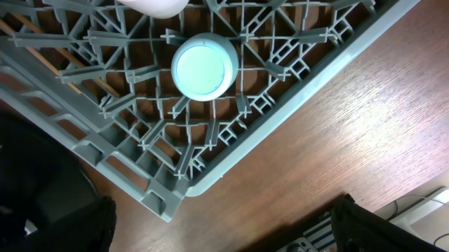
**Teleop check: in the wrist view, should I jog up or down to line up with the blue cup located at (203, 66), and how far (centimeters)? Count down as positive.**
-3.3

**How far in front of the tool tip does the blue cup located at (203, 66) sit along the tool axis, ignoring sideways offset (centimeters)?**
14.3

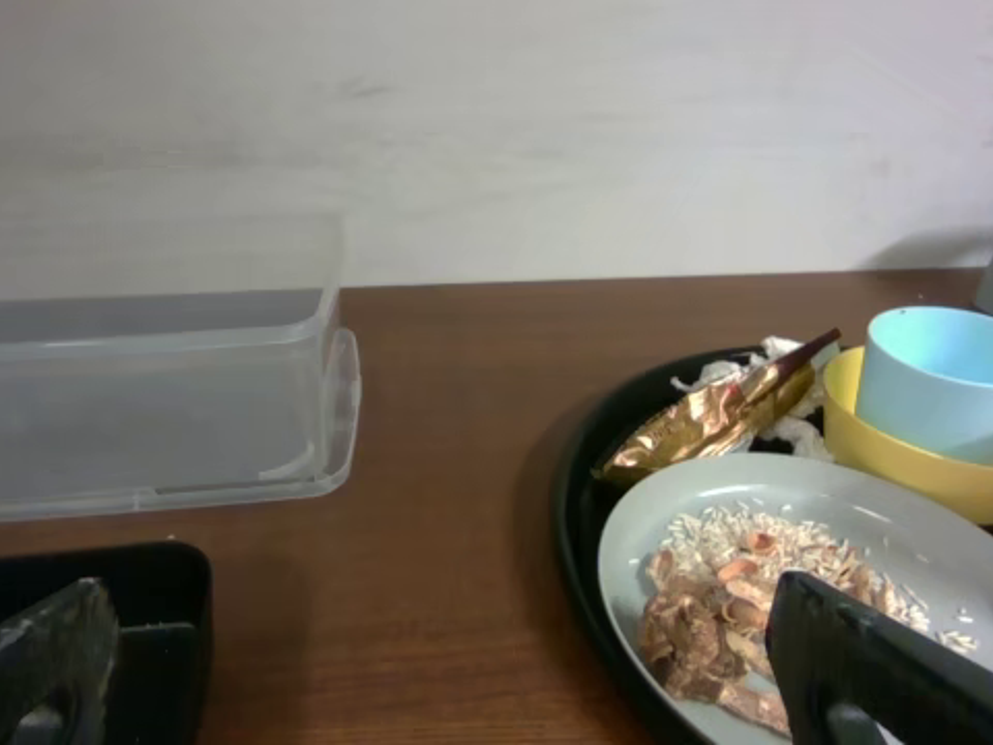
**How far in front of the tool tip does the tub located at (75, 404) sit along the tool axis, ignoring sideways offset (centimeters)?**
25.2

